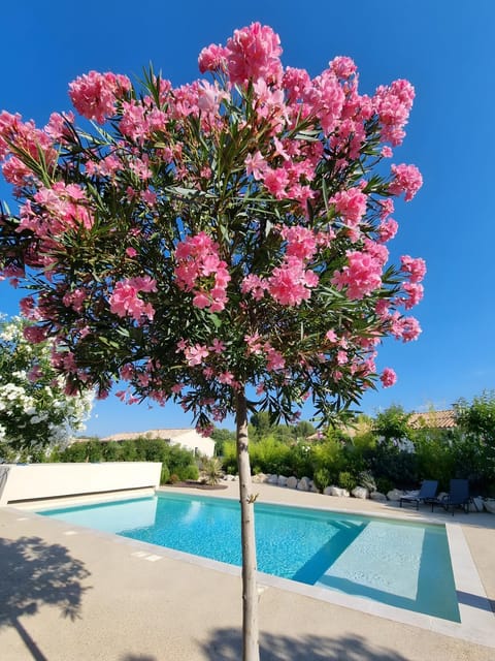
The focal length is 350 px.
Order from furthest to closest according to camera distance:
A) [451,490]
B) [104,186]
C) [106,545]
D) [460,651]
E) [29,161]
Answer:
[451,490] > [106,545] > [460,651] > [104,186] > [29,161]

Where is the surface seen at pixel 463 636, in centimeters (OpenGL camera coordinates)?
(217, -307, -356)

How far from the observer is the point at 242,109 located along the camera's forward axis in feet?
7.27

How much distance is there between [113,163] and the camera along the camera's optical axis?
7.57ft

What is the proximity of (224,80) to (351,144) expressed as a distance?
0.96 metres

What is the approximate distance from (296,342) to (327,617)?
133 inches

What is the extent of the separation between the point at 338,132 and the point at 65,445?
9315mm

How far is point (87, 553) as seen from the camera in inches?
240

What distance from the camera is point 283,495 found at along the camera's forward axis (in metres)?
14.0

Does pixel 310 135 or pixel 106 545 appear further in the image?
pixel 106 545

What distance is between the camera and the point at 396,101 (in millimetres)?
2555

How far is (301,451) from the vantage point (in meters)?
17.6

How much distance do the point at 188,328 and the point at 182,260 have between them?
0.58 metres

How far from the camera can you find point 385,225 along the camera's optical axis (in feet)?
9.63

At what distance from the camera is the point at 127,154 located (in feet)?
8.05

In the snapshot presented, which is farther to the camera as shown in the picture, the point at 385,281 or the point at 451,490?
the point at 451,490

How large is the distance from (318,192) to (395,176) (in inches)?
30.7

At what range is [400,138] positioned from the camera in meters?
2.63

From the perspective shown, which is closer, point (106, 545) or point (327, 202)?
point (327, 202)

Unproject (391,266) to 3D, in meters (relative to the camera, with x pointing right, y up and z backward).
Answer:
(1.11, 0.49, -2.73)

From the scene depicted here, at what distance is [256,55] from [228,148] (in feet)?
1.77

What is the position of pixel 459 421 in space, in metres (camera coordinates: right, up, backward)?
(7.98, -3.43, -13.34)

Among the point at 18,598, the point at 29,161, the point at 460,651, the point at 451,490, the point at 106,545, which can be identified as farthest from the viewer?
the point at 451,490
